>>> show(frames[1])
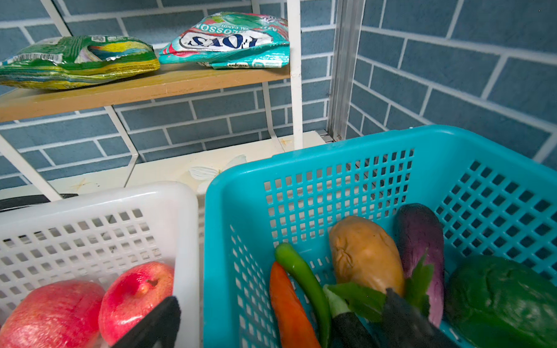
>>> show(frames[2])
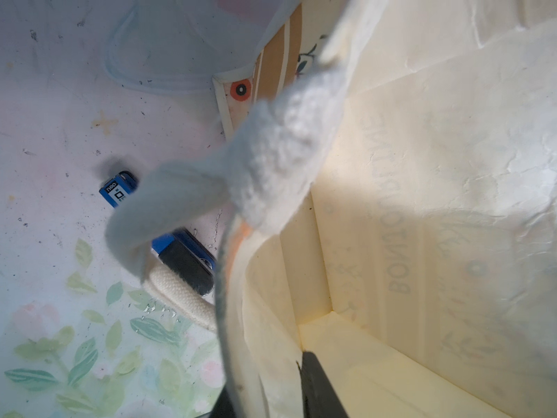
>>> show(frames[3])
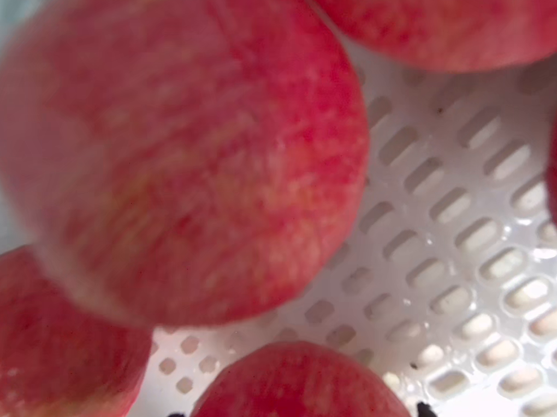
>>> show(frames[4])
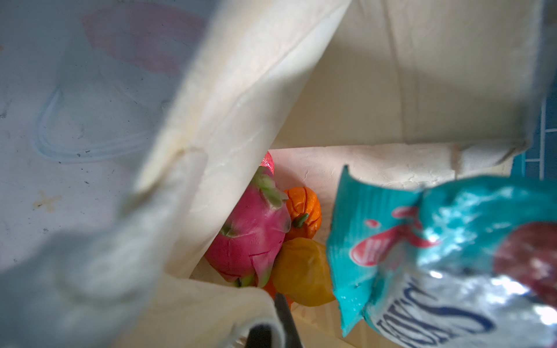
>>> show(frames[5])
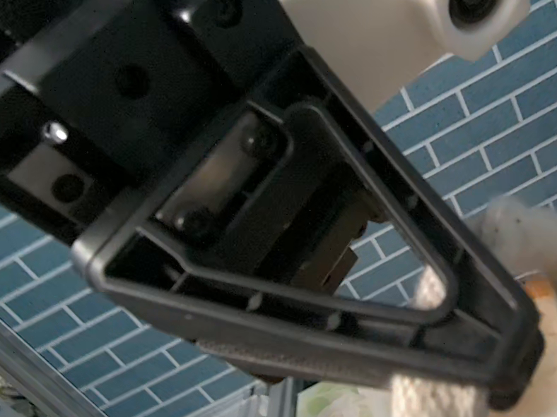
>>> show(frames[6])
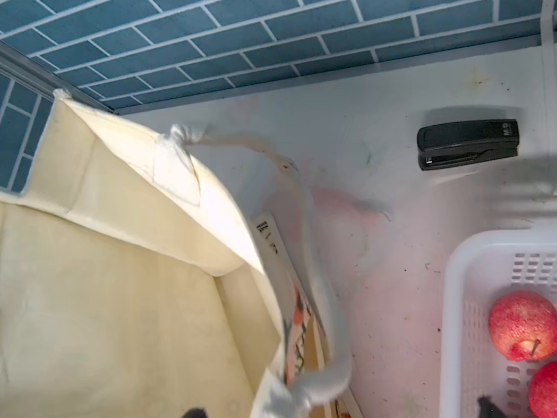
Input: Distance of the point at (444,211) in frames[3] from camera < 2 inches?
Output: No
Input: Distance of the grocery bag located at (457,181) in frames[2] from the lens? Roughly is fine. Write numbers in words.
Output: Eight inches
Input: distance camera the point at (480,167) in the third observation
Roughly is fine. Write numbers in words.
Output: Three inches
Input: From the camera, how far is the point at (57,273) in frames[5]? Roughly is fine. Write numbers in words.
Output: Twenty-nine inches
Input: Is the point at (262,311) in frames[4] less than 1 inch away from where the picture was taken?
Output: No
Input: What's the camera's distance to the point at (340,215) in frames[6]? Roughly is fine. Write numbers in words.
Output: Seventeen inches
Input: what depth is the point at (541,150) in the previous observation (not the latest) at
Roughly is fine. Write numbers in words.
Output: Twenty-three inches
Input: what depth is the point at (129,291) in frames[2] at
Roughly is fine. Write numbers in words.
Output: Eleven inches
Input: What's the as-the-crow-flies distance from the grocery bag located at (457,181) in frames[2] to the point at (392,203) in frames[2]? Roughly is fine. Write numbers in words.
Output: Two inches
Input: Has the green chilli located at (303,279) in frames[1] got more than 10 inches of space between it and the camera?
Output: No
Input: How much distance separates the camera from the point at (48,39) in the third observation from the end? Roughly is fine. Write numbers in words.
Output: Eight inches
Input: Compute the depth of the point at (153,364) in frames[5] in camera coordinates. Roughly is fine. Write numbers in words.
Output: Thirty-one inches
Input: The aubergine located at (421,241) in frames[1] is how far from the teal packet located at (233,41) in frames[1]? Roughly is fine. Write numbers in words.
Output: Ten inches
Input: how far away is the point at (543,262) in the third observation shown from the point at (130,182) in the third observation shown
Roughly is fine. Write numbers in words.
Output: Four inches
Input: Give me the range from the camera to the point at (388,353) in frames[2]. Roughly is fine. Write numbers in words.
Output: Ten inches
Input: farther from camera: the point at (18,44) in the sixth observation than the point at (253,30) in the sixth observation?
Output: Yes
